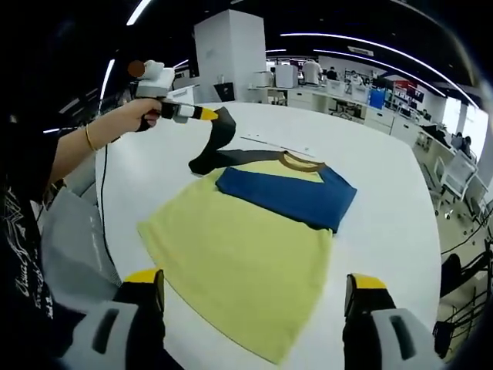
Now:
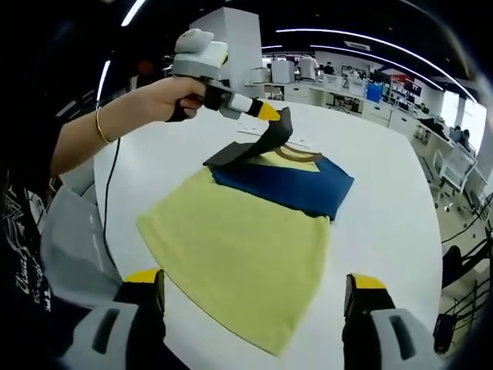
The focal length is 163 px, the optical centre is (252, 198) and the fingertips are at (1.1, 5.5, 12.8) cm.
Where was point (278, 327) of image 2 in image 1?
[279, 337]
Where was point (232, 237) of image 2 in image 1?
[234, 247]
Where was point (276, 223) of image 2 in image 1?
[279, 234]
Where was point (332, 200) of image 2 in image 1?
[335, 212]
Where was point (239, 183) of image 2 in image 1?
[242, 193]
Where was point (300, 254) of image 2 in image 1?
[303, 266]
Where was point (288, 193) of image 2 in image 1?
[291, 203]
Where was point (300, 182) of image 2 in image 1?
[303, 193]
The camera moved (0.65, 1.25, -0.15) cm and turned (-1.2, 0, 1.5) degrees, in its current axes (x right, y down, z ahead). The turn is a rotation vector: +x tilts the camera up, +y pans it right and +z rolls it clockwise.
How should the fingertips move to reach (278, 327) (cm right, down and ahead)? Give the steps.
Same point in image 1: (279, 337)
Lens distortion: too large to triangulate
Estimated depth: about 15.7 cm
Right of the camera: about 3.2 cm
Down from the camera: about 16.4 cm
Offset = (right, down, depth) - fingertips = (3.2, 16.4, 15.7) - (1.1, 5.5, 12.8) = (2.1, 10.9, 2.9) cm
If I closed now, would that point be between the fingertips? no
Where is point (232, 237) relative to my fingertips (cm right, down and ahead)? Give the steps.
Same point in image 1: (234, 247)
Lens distortion: small
With the camera's turn undone = (234, 247) rotated by (1.2, 0, -1.5) degrees = (235, 244)
Parallax in y = 244 - 237 = 7 px, too small to triangulate
Estimated depth: about 26.4 cm
Right of the camera: about -3.4 cm
Down from the camera: about 6.5 cm
Offset = (right, down, depth) - fingertips = (-3.4, 6.5, 26.4) - (1.1, 5.5, 12.8) = (-4.5, 1.0, 13.6) cm
If I closed now, would that point be between the fingertips? no
